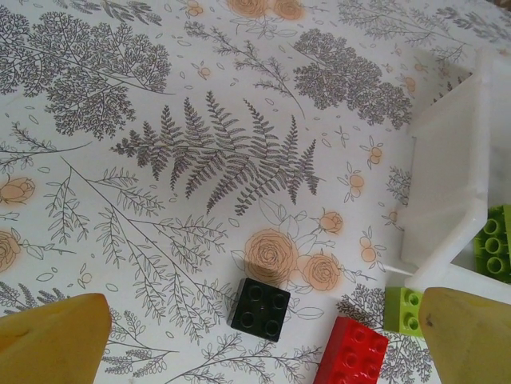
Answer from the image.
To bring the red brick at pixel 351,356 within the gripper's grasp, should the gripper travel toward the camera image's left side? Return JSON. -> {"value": "no"}
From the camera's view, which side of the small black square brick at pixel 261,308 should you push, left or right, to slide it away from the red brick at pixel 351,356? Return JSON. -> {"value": "right"}
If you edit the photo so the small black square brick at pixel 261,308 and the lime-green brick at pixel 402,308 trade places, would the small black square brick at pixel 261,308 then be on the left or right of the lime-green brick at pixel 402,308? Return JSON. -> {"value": "right"}
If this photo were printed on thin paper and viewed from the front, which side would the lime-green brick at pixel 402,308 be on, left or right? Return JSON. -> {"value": "right"}
